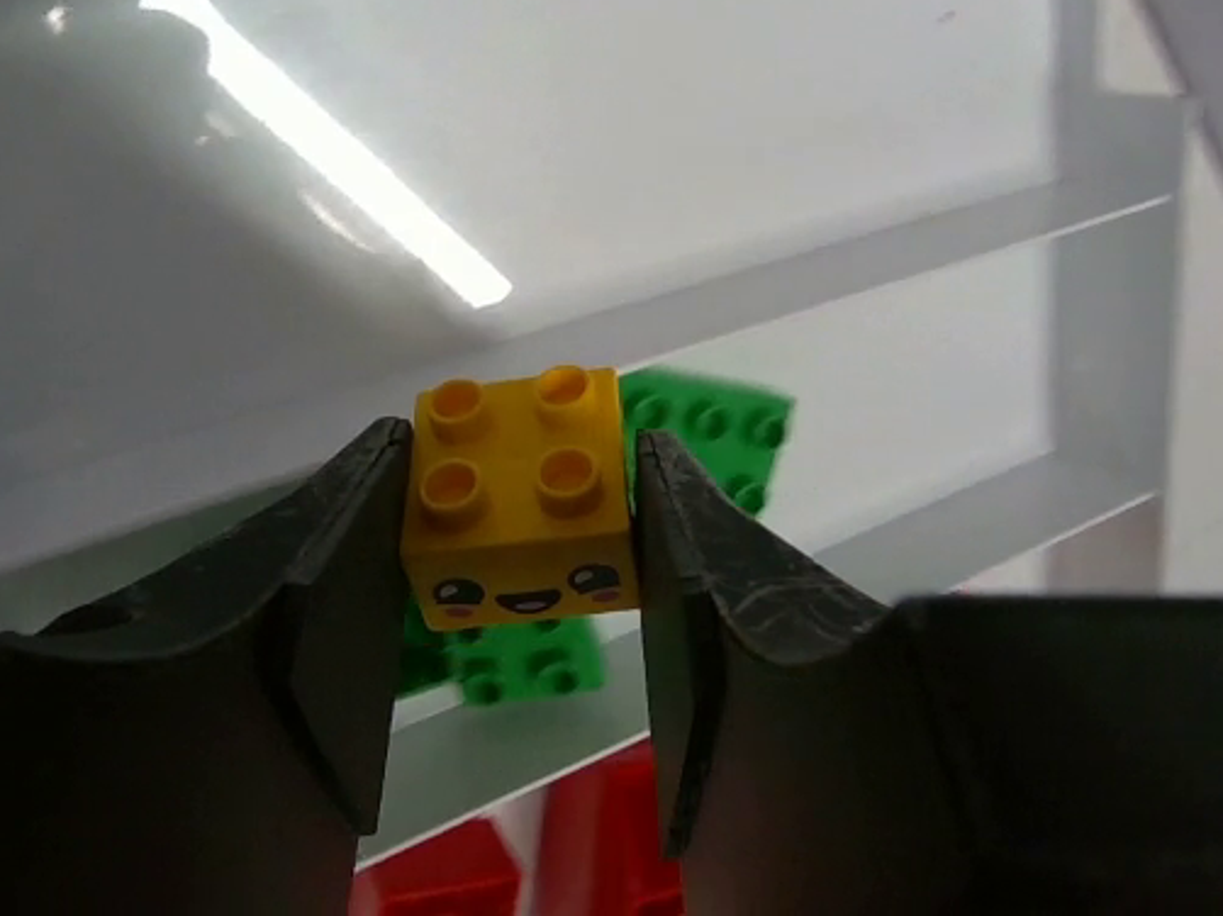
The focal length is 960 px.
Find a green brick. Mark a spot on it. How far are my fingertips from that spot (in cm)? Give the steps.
Where the fingertips would meet: at (527, 448), depth ≈ 14.9 cm
Green brick: at (549, 658), depth ≈ 20.0 cm
Ahead = object depth - fingertip depth = 20.0 - 14.9 = 5.1 cm
Right of the fingertips ≈ 0.3 cm
Down from the fingertips ≈ 5.0 cm
Total distance = sqrt(ahead^2 + right^2 + down^2) = sqrt(5.1^2 + 0.3^2 + 5.0^2) = 7.1 cm
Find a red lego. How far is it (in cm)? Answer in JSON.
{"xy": [464, 873], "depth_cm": 20.2}
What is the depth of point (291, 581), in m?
0.085
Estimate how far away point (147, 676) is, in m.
0.051
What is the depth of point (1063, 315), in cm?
26.2
